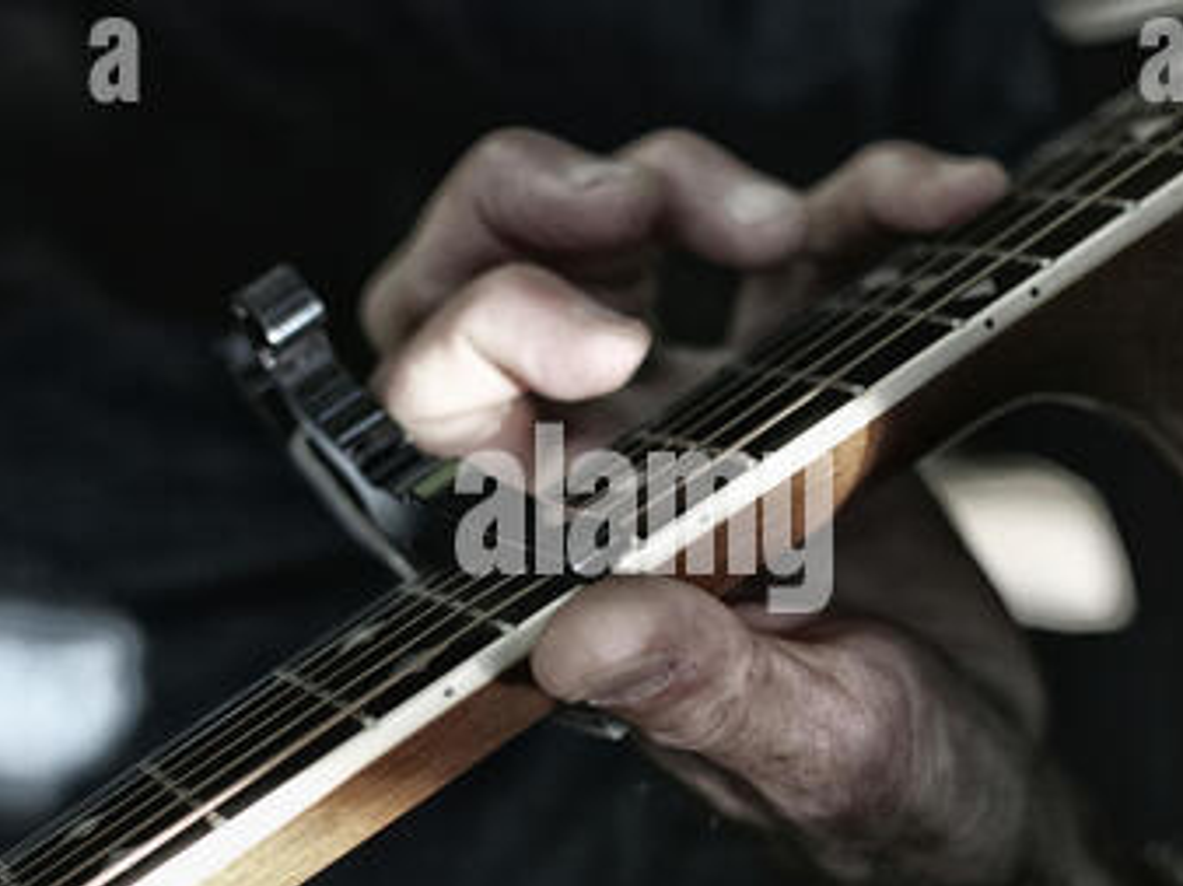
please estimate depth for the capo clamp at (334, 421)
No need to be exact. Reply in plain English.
Relative to the camera, the capo clamp at (334, 421) sits at a depth of 36 cm.
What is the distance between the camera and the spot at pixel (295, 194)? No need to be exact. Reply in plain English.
The distance from the camera to the spot at pixel (295, 194) is 46 cm.
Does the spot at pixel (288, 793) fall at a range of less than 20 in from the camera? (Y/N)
Y
